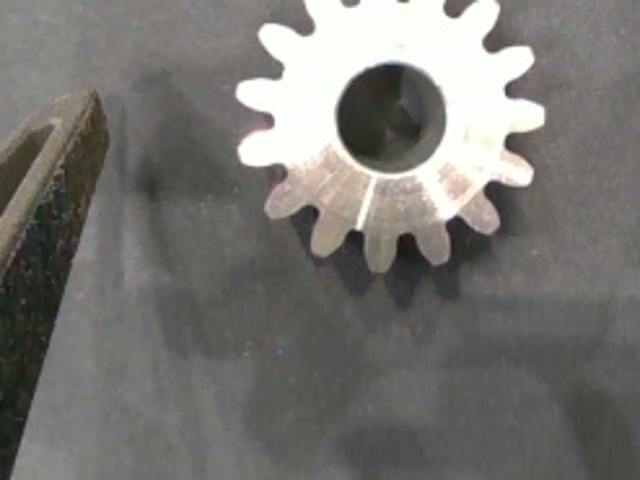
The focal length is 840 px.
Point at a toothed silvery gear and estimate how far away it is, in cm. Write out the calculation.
Location: (389, 107)
Edges: (277, 122), (543, 111)
Apparent size = √((543 − 277)² + (122 − 111)²) = 266 px
Real size ≈ 4.0 cm
Depth = focal length × real size / apparent size = 840 × 4.0 / 266 = 12.6 cm
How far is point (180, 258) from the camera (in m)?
0.13
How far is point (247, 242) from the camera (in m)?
0.13
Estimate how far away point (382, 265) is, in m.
0.13
